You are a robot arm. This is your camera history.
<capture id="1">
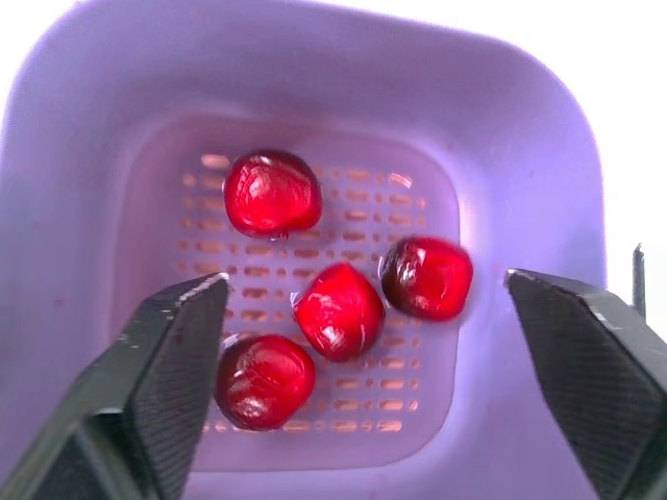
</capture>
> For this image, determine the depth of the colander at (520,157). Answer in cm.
It's roughly 13.4cm from the lens.
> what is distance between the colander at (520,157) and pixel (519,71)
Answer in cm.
Around 3.1cm.
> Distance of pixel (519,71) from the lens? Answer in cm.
Its depth is about 11.2cm.
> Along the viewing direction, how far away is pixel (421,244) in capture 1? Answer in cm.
I'd estimate 14.5cm.
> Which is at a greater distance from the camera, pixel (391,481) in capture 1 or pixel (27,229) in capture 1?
The farther one is pixel (391,481) in capture 1.
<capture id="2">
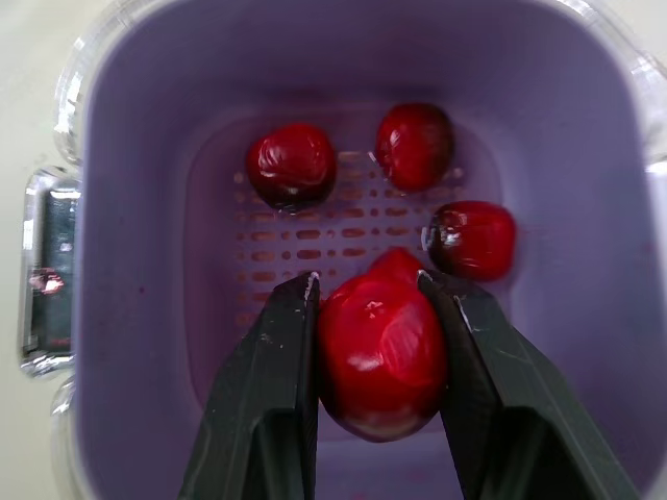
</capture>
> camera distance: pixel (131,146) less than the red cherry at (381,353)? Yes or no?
No.
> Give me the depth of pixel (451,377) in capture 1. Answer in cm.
Approximately 15.8cm.
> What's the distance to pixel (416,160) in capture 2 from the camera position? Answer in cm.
The camera is 14.5cm from pixel (416,160) in capture 2.
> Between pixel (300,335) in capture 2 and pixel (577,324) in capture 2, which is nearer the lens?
Pixel (300,335) in capture 2 is nearer.
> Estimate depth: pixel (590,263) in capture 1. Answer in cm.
It's about 11.2cm away.
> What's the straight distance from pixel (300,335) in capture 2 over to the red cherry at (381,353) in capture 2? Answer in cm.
approx 1.4cm
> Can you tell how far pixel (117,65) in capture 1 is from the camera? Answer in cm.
10.4cm from the camera.
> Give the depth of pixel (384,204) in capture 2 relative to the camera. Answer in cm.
15.7cm from the camera.
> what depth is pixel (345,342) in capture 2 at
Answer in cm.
I'd estimate 7.2cm.
